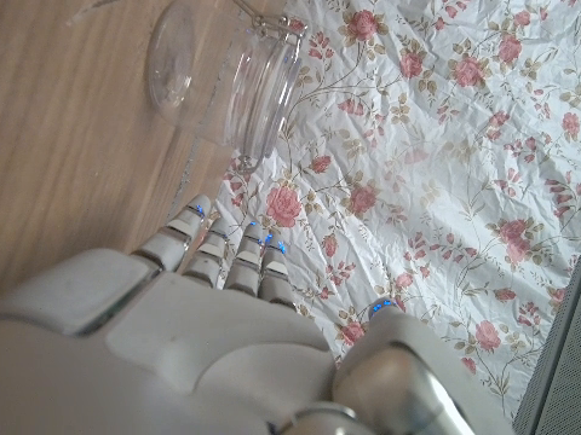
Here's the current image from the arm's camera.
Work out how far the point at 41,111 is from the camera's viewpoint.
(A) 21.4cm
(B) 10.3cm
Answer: B
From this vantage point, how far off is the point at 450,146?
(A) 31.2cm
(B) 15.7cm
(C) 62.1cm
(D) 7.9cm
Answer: C
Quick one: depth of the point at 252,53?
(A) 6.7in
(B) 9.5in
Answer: A
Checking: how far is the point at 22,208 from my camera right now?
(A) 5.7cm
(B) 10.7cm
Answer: B
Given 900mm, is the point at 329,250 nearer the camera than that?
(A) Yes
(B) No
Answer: A
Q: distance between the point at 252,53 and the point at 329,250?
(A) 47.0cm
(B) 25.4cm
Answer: A
